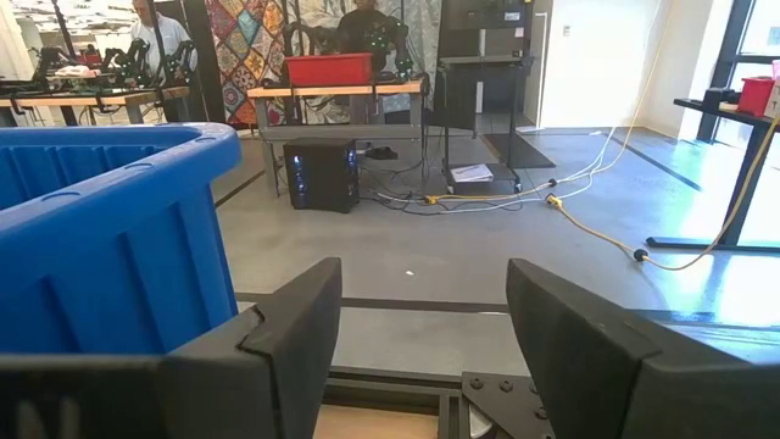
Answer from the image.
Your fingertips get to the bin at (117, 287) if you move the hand 112 mm to the left, 20 mm down and 32 mm forward.
